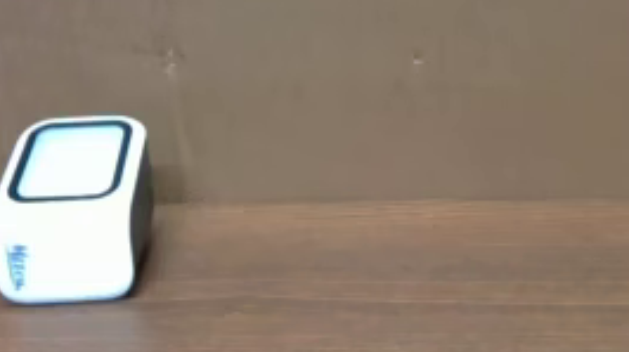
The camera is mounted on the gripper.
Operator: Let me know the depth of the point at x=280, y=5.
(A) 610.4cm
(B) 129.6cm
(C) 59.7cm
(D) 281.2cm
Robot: (C) 59.7cm
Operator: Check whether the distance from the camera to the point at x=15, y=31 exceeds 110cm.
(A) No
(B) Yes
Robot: (A) No
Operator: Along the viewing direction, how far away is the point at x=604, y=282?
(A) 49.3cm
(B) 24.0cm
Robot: (A) 49.3cm
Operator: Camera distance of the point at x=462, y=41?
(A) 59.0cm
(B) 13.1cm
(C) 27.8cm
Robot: (A) 59.0cm
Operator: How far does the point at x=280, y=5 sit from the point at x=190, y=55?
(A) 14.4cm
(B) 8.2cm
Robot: (B) 8.2cm
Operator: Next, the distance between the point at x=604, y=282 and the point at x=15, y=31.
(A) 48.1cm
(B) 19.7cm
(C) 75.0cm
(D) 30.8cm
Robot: (A) 48.1cm
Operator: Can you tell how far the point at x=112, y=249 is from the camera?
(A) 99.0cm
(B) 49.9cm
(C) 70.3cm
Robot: (B) 49.9cm
